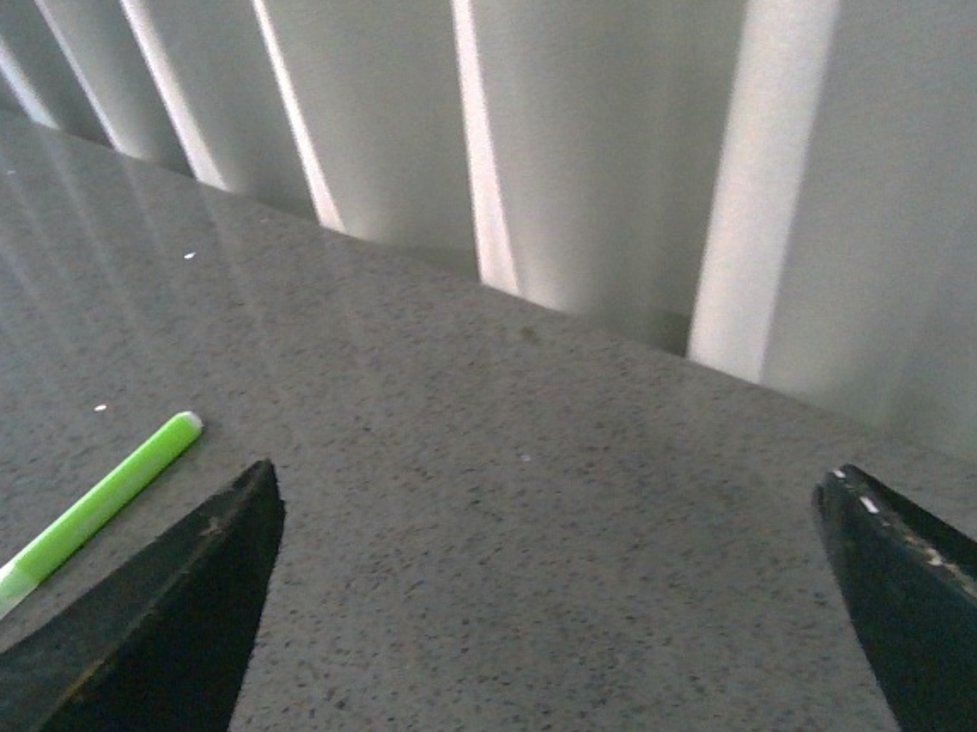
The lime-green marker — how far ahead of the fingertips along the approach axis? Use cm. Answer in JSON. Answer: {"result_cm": 12.0}
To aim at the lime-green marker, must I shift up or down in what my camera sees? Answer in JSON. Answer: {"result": "down"}
